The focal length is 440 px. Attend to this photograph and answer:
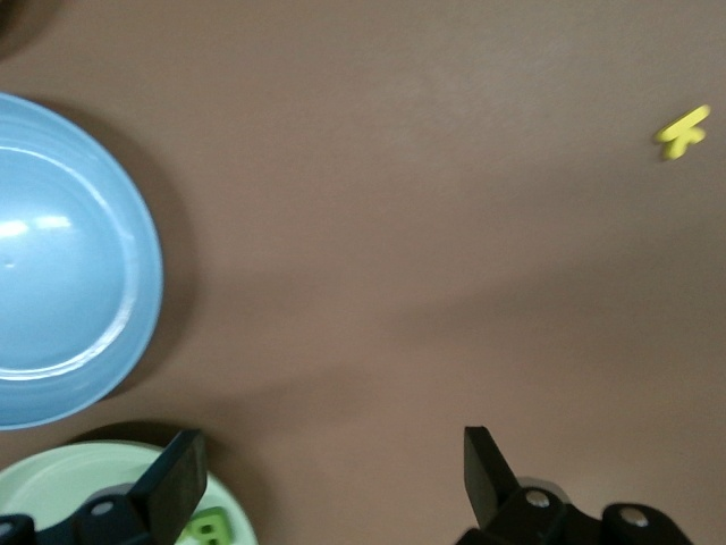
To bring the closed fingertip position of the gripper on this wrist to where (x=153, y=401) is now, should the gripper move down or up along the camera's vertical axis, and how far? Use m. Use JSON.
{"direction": "down", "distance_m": 0.028}

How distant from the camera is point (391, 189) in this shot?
29.2 cm

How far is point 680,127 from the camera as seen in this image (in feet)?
0.974

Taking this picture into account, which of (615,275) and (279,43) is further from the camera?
(615,275)

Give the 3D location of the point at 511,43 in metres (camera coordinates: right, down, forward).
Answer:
(0.095, -0.151, 0.285)

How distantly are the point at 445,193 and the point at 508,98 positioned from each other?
0.075 m

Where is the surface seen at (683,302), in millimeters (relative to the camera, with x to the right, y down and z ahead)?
(239, 21, 327)

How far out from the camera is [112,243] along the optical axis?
0.907 feet

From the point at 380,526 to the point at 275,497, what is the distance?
8.3 centimetres

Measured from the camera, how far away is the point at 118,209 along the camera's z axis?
0.889ft

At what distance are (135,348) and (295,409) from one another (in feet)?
0.371

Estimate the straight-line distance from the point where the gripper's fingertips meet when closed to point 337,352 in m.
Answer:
0.143

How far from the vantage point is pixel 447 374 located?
0.317 metres

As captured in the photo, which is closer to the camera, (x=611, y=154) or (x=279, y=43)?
(x=279, y=43)

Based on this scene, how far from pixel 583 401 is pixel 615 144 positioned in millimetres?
189

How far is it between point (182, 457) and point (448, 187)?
0.230 meters

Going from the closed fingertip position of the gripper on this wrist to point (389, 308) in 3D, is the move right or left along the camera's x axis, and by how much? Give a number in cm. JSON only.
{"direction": "right", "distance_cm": 2.8}

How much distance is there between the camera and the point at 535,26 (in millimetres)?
284

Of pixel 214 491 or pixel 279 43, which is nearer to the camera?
pixel 279 43

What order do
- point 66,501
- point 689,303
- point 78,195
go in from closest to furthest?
1. point 78,195
2. point 66,501
3. point 689,303

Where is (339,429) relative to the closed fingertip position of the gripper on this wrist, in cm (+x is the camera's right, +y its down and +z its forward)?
(-0.8, 5.2, 15.2)

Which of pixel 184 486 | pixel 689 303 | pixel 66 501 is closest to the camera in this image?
pixel 184 486

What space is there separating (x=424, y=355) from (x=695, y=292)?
21.1cm

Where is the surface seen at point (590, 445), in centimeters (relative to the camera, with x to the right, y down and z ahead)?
(17.5, 13.3, 33.9)

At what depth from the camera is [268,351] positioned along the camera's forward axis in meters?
0.302

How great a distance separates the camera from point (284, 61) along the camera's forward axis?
27.3 centimetres

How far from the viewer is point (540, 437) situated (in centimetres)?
33.3
